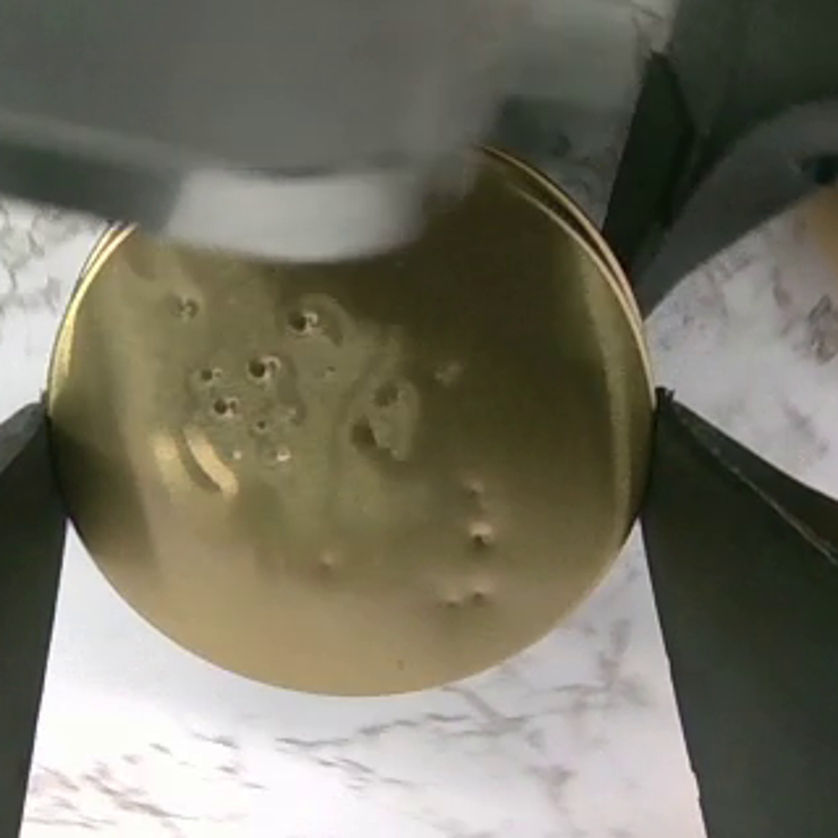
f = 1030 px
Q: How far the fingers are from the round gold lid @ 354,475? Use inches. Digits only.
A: 0.5
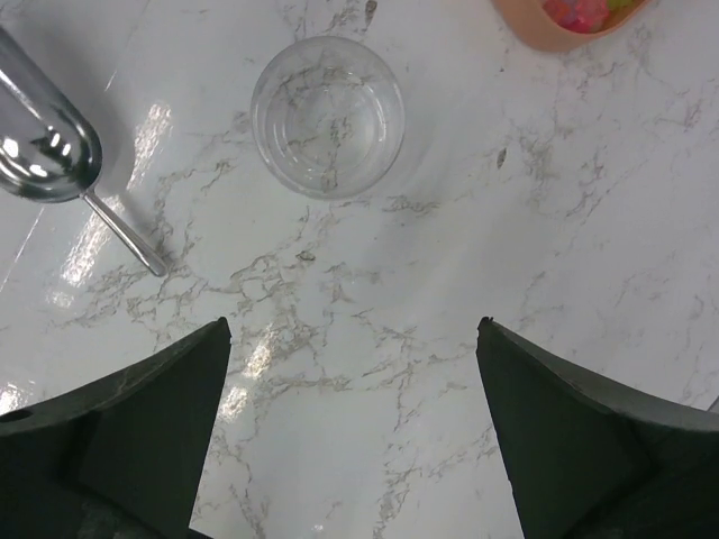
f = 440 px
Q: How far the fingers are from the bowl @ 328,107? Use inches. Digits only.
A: 7.3
